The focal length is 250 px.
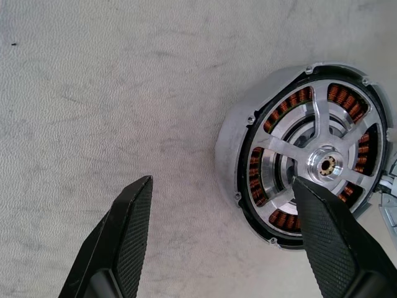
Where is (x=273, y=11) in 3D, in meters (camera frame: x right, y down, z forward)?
(0.040, -0.070, 0.124)

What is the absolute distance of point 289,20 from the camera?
12.8 centimetres

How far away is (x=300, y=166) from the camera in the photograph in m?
0.120

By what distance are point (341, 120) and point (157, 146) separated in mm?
96

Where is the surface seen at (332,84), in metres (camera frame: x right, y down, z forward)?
(0.068, -0.031, 0.120)

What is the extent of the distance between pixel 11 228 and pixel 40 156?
34 mm

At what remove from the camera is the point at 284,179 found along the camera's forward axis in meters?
0.125

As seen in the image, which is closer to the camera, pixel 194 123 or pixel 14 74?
pixel 14 74

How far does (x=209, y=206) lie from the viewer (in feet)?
0.453

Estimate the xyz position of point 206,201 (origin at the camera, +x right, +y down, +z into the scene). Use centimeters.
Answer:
(0.6, 3.0, 13.6)

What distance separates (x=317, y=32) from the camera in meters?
0.135

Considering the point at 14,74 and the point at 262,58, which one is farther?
the point at 262,58

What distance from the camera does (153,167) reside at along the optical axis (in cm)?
12.2

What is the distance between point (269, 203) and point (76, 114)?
3.96 inches

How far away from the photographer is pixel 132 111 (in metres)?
0.114

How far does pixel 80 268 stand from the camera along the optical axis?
0.061 meters

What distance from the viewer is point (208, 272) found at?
148 mm

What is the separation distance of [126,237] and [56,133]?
62mm

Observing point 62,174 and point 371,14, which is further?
point 371,14

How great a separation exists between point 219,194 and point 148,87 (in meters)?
0.069

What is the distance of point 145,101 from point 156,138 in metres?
0.019
